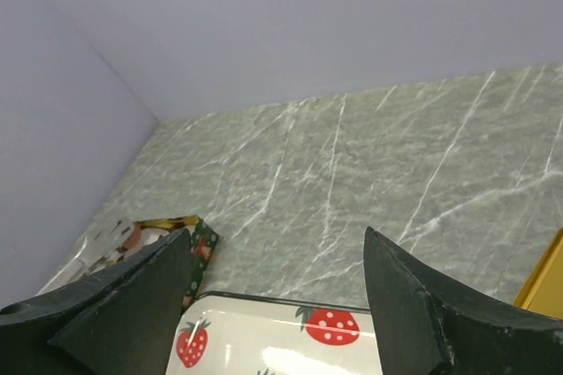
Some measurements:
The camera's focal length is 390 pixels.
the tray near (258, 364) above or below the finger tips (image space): Below.
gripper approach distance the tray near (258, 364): 0.055 m.
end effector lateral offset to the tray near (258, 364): 0.032 m to the left.
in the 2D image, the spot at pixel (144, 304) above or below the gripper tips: Below.
